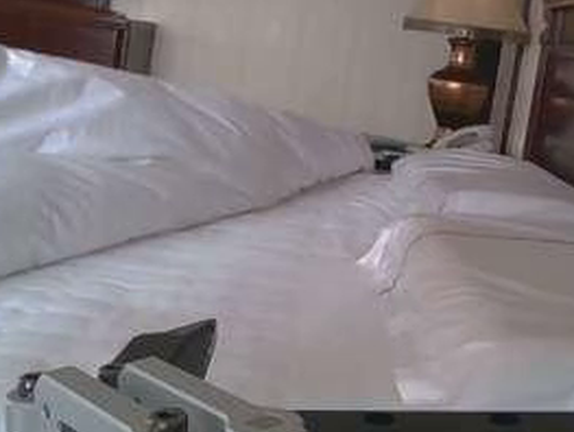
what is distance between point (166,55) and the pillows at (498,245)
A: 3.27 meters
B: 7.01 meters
A: 3.27 meters
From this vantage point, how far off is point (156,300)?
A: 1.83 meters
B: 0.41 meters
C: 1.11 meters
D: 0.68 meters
C: 1.11 meters
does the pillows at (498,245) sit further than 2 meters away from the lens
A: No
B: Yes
A: No
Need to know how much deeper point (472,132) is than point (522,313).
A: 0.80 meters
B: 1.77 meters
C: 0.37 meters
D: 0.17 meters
B: 1.77 meters
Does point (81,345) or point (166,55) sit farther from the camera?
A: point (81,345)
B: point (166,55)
B: point (166,55)
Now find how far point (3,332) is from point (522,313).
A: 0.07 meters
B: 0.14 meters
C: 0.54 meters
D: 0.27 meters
C: 0.54 meters
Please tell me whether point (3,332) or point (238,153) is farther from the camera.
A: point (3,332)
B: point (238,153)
B: point (238,153)
